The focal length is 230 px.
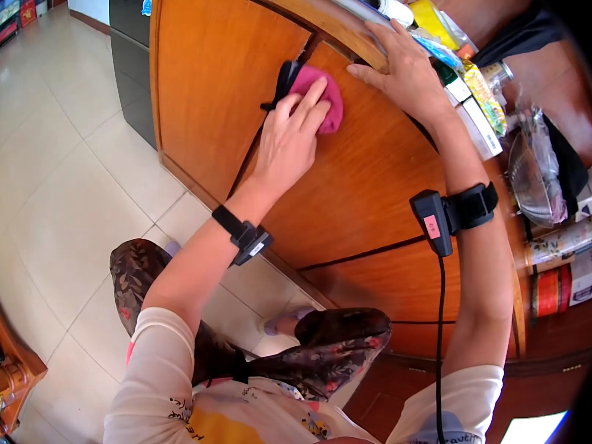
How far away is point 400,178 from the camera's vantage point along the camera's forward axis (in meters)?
0.31

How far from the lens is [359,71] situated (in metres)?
0.21

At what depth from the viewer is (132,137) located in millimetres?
715

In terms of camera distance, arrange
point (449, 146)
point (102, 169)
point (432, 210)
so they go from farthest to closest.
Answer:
point (102, 169), point (432, 210), point (449, 146)

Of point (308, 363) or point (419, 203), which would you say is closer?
point (419, 203)

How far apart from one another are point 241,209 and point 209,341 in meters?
0.30

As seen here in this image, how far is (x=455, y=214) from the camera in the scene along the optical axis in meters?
0.19

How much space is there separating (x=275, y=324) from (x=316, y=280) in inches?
8.64

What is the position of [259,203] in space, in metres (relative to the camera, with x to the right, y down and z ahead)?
(-0.047, -0.024, 0.297)

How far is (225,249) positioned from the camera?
0.29 meters

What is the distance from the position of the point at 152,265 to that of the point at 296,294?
2.204ft

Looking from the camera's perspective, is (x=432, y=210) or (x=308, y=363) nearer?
(x=432, y=210)

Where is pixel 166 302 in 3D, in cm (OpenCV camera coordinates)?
(-15.5, 9.9, 23.3)

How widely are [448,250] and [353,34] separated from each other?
25.3 cm

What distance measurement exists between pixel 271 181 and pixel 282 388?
1.341ft

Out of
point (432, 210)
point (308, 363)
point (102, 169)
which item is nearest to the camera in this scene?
point (432, 210)

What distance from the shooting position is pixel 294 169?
296 millimetres

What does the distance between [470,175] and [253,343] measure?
0.86m

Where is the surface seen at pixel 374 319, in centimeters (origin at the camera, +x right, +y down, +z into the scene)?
(20.4, 24.5, 52.1)

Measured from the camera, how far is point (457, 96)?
1.020 ft

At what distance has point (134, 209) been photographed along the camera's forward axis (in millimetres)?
727

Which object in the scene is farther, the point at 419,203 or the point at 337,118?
the point at 337,118

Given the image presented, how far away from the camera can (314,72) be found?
24.1cm
